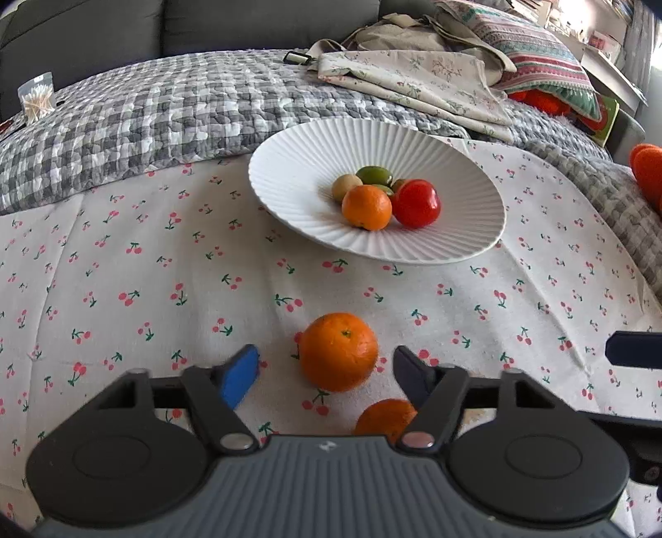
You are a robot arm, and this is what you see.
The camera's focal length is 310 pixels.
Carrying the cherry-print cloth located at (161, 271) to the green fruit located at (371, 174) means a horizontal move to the right in the frame.
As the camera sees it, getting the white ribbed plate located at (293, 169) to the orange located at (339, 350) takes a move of 3.5cm right, 13.0cm down and 11.2cm back.
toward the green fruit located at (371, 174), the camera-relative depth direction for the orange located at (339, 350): farther
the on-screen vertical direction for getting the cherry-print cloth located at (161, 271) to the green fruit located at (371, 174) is up
